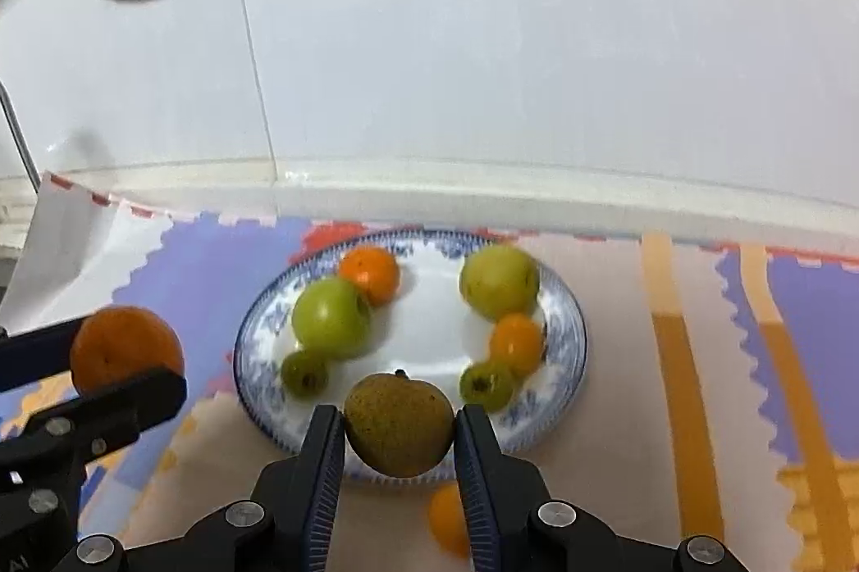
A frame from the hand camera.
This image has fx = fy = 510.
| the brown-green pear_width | 3 cm. |
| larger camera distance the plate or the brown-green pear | The plate. |
